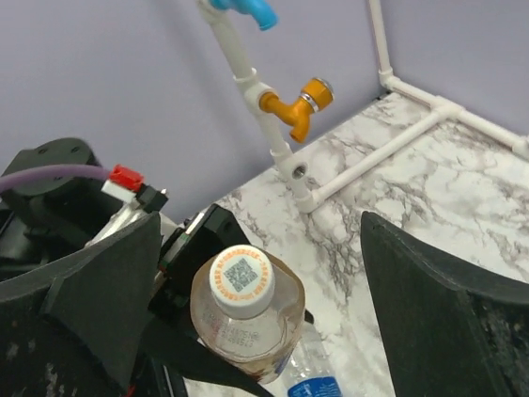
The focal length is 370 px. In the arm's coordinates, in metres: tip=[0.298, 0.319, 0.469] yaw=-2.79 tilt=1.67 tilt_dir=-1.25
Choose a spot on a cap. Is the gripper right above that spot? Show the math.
Cap: pixel (242, 274)
Where the gripper would land: (310, 312)
Gap right in the image: about -0.015 m
Gap up in the image: about -0.007 m, after correcting for the viewing angle (in raw pixels, the point is above the landing spot)
Image right, in the arm's axes = (cos(yaw), sin(yaw)) = (cos(-2.79), sin(-2.79)) = (-0.939, -0.344)
Image up, in the arm's axes = (-sin(yaw), cos(yaw)) = (0.344, -0.939)
Move = gap right * image right + gap up * image up = -0.015 * (-0.939, -0.344) + (-0.007) * (0.344, -0.939) = (0.012, 0.012) m
New position = tip + move = (0.298, 0.319) + (0.012, 0.012) = (0.310, 0.331) m
Distance to move = sqrt(0.012^2 + 0.012^2) = 0.017 m
Lined up (within 0.02 m)? 0.017 < 0.02, so yes
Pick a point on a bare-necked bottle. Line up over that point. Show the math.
Bare-necked bottle: pixel (248, 303)
Where the gripper would land: (310, 312)
Gap right in the image: about -0.014 m
Gap up in the image: about -0.019 m, after correcting for the viewing angle (in raw pixels, the point is above the landing spot)
Image right, in the arm's axes = (cos(yaw), sin(yaw)) = (cos(-2.79), sin(-2.79)) = (-0.939, -0.344)
Image up, in the arm's axes = (-sin(yaw), cos(yaw)) = (0.344, -0.939)
Move = gap right * image right + gap up * image up = -0.014 * (-0.939, -0.344) + (-0.019) * (0.344, -0.939) = (0.007, 0.023) m
New position = tip + move = (0.298, 0.319) + (0.007, 0.023) = (0.305, 0.342) m
Distance to move = sqrt(0.007^2 + 0.023^2) = 0.024 m
Lined up to begin with (within 0.02 m)? 0.024 >= 0.02, so no
